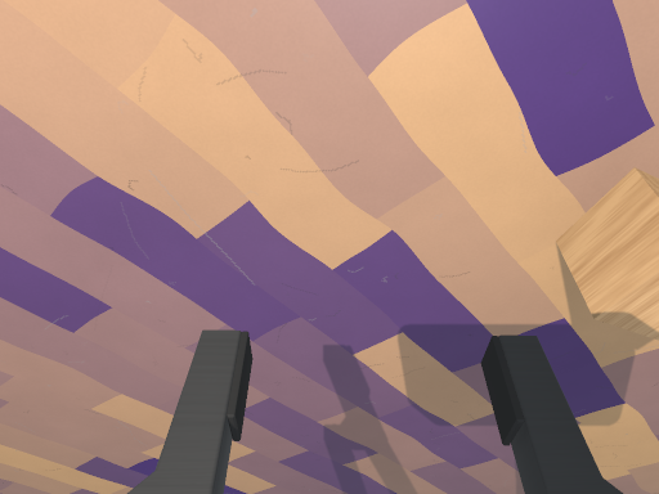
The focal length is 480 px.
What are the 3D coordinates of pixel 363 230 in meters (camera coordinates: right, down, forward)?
(0.012, -0.006, 0.164)

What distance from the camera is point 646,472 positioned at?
0.311 m

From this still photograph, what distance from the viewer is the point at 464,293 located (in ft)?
0.614

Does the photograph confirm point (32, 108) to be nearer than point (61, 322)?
Yes

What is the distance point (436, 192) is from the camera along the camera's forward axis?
152 mm

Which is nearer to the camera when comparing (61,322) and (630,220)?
(630,220)

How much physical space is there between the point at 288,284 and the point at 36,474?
261mm

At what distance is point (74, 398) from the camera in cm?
24.6

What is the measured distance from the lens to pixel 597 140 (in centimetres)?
13.9

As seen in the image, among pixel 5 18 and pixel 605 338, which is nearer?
pixel 5 18

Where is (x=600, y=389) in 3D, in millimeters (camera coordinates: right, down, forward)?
(135, 71, 238)

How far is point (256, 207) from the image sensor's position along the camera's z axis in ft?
0.515

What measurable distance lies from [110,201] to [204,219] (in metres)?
0.030

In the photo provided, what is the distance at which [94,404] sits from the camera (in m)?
0.250

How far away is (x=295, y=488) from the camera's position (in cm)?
33.3

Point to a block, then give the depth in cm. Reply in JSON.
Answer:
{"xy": [619, 255], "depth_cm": 14.1}

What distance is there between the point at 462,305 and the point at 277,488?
0.221 m

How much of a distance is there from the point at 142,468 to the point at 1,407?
0.320 feet
